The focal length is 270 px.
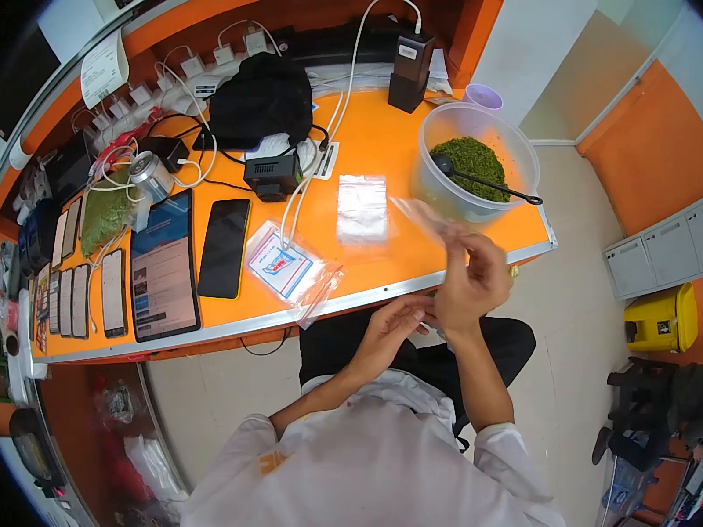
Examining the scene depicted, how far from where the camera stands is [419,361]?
71.1cm

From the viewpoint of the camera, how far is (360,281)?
1.228 ft

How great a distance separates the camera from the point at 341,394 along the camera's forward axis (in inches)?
13.44

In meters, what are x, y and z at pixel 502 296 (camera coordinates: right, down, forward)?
(0.146, 0.032, 0.230)

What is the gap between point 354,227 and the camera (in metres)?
0.392

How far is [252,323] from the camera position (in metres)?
0.366

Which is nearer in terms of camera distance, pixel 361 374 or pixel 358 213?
pixel 361 374

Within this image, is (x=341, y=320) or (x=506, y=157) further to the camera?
(x=341, y=320)

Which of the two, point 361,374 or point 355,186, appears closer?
point 361,374

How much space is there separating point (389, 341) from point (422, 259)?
13.0 centimetres

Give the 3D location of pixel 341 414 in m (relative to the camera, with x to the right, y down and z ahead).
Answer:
(-0.019, 0.248, 0.395)

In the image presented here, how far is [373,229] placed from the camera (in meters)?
0.389

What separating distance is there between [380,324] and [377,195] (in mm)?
195

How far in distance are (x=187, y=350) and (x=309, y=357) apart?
2.632 feet

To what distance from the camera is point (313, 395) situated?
35.8 centimetres

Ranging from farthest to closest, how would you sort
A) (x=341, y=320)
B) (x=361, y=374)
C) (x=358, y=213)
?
1. (x=341, y=320)
2. (x=358, y=213)
3. (x=361, y=374)

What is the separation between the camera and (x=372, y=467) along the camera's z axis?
220mm

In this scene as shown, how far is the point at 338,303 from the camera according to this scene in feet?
1.208

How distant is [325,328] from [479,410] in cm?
37.0

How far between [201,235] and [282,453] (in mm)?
349

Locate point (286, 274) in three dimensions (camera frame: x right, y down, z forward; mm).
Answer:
(-91, 16, 369)

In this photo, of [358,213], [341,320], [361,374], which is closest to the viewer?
[361,374]

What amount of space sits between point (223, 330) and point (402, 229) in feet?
1.014
